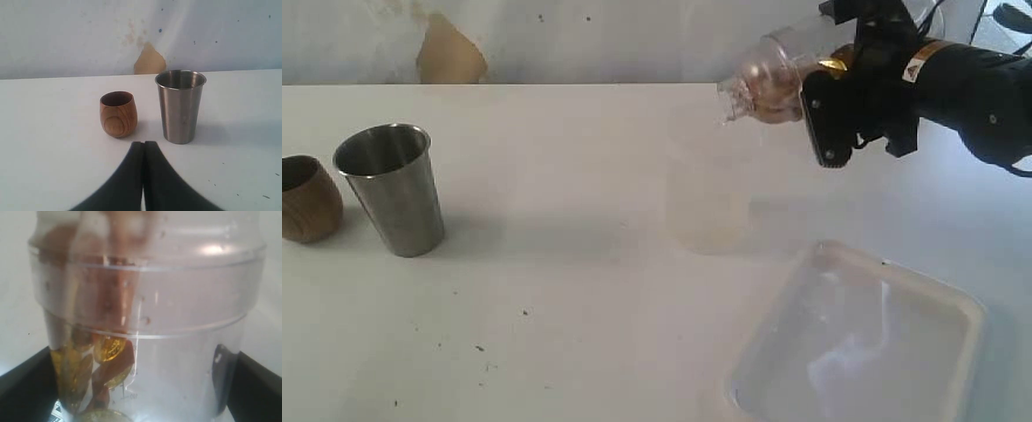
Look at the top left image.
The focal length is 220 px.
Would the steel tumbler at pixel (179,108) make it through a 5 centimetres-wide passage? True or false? False.
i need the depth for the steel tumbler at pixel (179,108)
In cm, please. Somewhere near 35.5 centimetres.
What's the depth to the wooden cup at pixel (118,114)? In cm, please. The camera is 38.1 centimetres from the wooden cup at pixel (118,114).
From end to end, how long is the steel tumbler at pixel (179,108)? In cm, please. It measures roughly 13.3 centimetres.
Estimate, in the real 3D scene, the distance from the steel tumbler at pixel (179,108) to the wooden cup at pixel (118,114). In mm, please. Around 108 millimetres, point to point.
